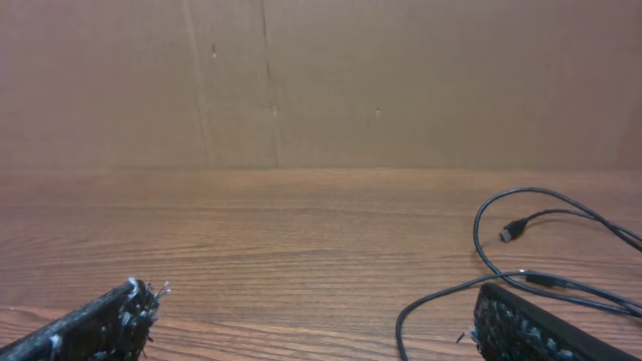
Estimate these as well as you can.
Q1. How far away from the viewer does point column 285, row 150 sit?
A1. 25.4 in from the camera.

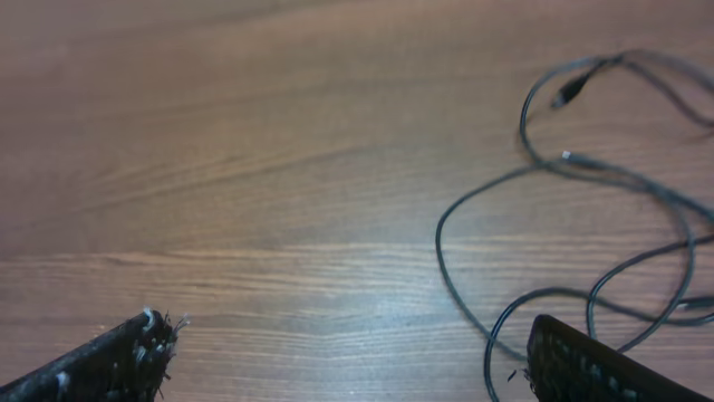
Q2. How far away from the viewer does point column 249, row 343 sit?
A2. 14.3 in from the camera.

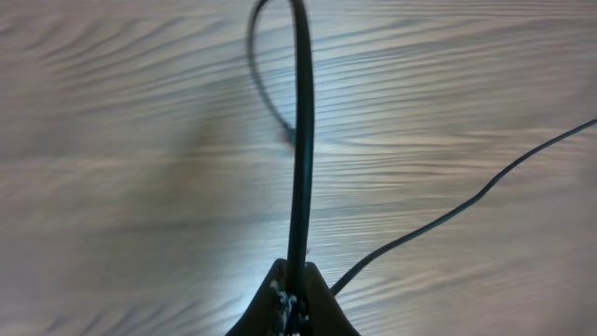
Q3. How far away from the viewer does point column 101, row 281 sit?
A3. 11.9 in from the camera.

